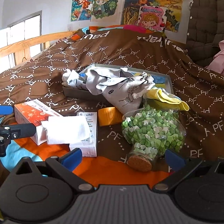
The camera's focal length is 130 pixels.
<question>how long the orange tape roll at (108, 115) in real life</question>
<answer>0.058 m</answer>
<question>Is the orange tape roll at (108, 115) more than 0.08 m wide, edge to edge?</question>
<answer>no</answer>
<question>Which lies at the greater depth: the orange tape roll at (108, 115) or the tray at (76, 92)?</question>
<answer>the tray</answer>
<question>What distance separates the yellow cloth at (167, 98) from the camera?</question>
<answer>0.269 m</answer>
